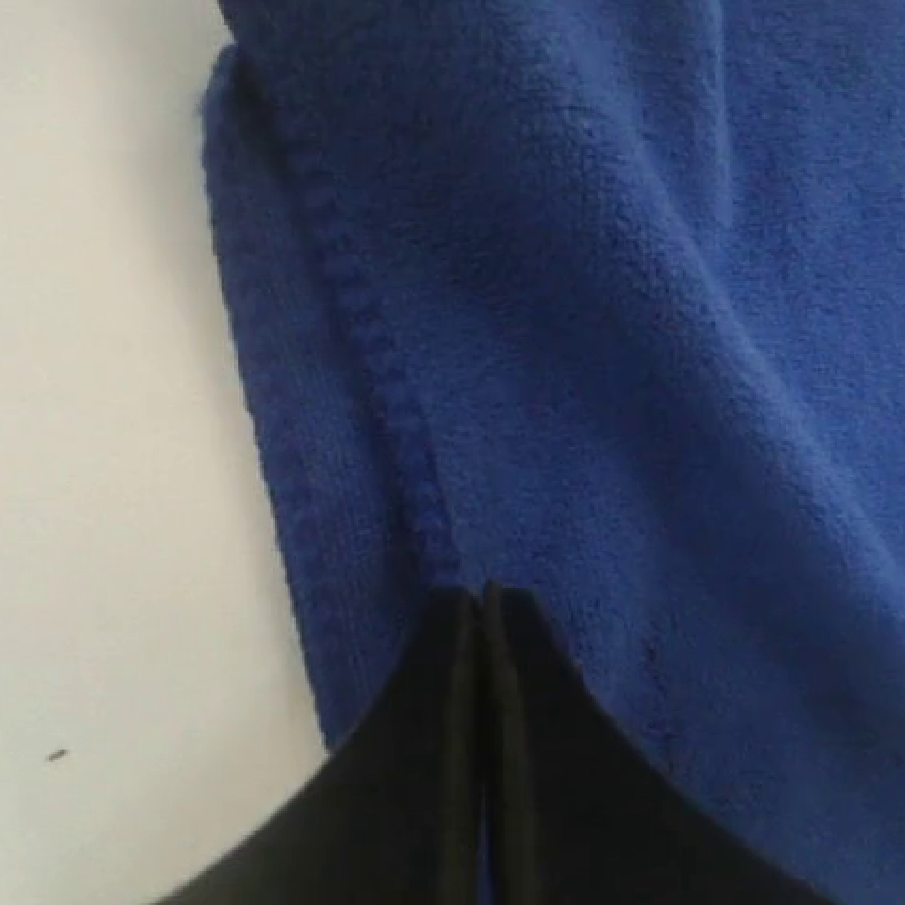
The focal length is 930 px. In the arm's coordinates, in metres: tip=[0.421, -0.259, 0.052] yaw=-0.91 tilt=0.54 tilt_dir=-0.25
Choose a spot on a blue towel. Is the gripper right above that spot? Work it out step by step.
Blue towel: at (651, 312)
Spot straight below the gripper: (461, 647)
Offset right in the image ≈ 0.022 m
Offset up in the image ≈ 0.045 m
Image right, in the arm's axes = (cos(yaw), sin(yaw)) = (cos(-0.91), sin(-0.91)) = (0.614, -0.790)
Image up, in the arm's axes = (-sin(yaw), cos(yaw)) = (0.790, 0.614)
Move = offset right × image right + offset up × image up = 0.022 × (0.614, -0.790) + 0.045 × (0.790, 0.614) = (0.049, 0.010) m
Goal = tip + move = (0.421, -0.259) + (0.049, 0.010) = (0.470, -0.249) m
Length of the move = √(0.049² + 0.010²) = 0.050 m
Lined up (within 0.02 m)? 0.050 ≥ 0.02, so no
